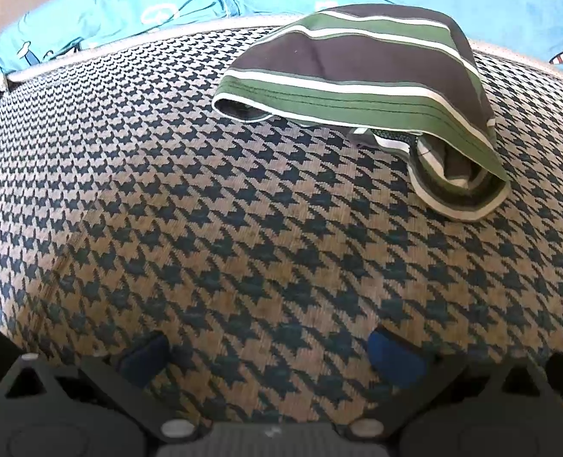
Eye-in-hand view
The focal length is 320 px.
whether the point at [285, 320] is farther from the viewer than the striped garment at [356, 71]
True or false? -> False
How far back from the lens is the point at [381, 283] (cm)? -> Its depth is about 15.8 centimeters.
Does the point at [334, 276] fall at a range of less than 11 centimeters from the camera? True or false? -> False
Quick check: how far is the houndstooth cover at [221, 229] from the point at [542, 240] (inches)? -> 8.5 inches or so.
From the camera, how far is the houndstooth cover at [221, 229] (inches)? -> It's about 7.5 inches away.
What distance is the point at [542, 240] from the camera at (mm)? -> The camera is 165 millimeters from the point at [542, 240].
